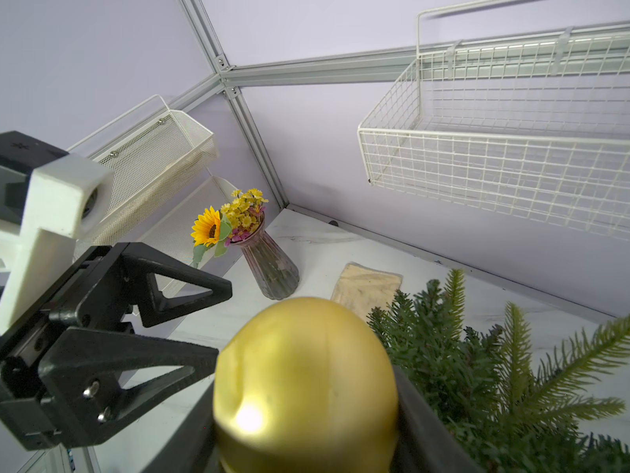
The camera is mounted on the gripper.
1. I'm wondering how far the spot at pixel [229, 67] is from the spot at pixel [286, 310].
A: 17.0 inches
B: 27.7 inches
B
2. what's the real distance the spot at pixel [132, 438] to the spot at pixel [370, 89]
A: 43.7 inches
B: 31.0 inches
B
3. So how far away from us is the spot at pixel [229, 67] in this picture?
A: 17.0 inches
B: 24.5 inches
B
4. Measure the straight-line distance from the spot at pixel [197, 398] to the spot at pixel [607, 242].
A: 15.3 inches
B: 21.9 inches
B
